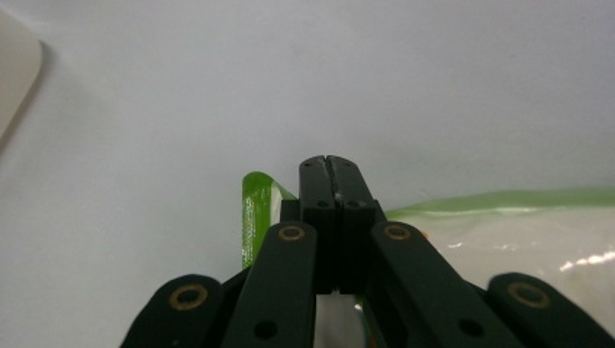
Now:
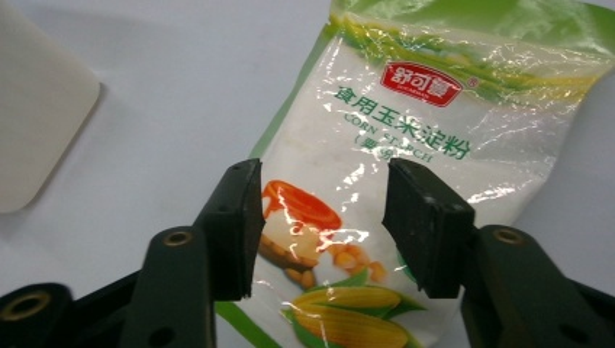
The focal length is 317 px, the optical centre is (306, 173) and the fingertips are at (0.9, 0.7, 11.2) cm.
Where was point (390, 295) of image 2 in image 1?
out of view
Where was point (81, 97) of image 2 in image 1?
[15, 61]
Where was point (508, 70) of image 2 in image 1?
out of view
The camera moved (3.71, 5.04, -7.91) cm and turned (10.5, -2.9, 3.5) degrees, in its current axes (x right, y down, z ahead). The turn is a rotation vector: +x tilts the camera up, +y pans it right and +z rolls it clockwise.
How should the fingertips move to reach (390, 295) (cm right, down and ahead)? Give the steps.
Same point in image 1: out of view, so can't triangulate
Estimated depth: about 13.0 cm
Right of the camera = (x - centre x) * depth / focal length = (390 - 306) * 13.0 / 317 = 3.4 cm
Down from the camera = (y - centre y) * depth / focal length = (295 - 173) * 13.0 / 317 = 5.0 cm
From the fingertips = (right, down, depth) - fingertips = (3.4, 5.0, 13.0) - (0.9, 0.7, 11.2) = (2.5, 4.3, 1.8) cm
Is that point where the fingertips would close? no
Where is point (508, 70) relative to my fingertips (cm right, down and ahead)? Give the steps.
Same point in image 1: out of view, so can't triangulate
Estimated depth: about 16.5 cm
Right of the camera: about 10.6 cm
Down from the camera: about -5.5 cm
From the fingertips = (right, down, depth) - fingertips = (10.6, -5.5, 16.5) - (0.9, 0.7, 11.2) = (9.7, -6.2, 5.3) cm
Is that point where the fingertips would close? no
